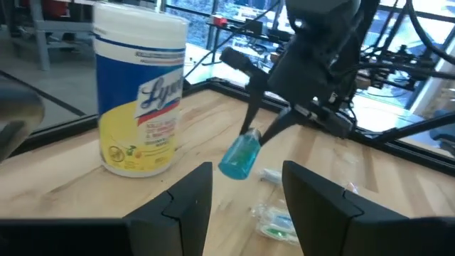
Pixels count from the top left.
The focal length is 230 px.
Query: What distance lies between the tube at (x=239, y=156) and the tips of the gripper? [metres] No need to be exact.
Result: Approximately 0.16 m.
